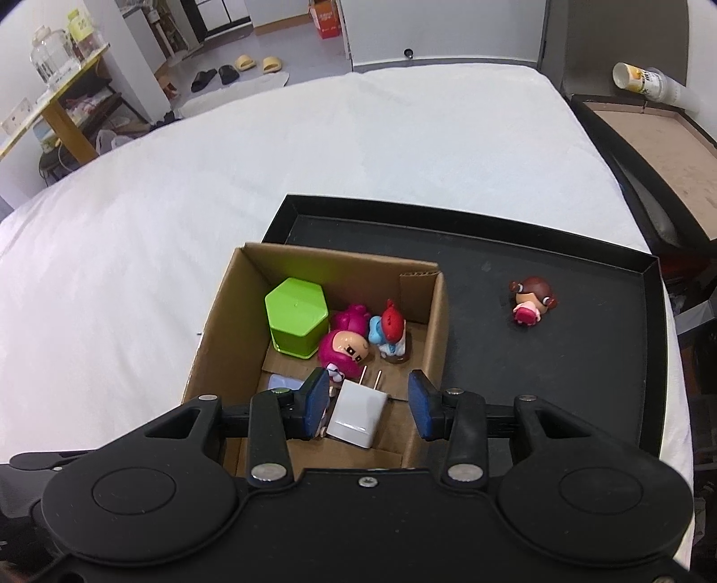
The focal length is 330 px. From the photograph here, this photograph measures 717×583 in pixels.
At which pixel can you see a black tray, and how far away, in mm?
(583,359), 258 mm

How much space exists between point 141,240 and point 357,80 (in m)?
0.450

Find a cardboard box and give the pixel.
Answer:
[430,314]

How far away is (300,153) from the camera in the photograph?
0.436 meters

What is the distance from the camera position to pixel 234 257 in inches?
9.31

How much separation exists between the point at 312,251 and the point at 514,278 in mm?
194

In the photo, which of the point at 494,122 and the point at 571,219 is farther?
the point at 494,122

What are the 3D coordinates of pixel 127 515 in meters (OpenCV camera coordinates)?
(-0.041, 0.037, 0.036)

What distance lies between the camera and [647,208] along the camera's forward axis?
340 millimetres

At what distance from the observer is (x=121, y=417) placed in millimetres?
293

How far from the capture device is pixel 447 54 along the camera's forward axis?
48.45 inches

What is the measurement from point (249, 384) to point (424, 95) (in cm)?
48.3

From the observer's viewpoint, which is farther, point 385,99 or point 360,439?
point 385,99

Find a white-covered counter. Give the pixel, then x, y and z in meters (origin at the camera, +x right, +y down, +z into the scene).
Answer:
(314, 157), at (-0.073, -0.191, 0.426)

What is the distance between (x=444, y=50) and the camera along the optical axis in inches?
47.76

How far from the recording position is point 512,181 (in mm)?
358

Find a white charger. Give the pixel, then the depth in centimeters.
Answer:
(356, 417), 24.3 centimeters

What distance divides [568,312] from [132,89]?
197.6cm

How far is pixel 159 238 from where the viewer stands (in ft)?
1.343

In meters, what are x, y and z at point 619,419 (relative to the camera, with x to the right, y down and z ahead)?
(0.231, 0.111, 0.229)

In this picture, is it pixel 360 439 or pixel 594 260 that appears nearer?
pixel 360 439
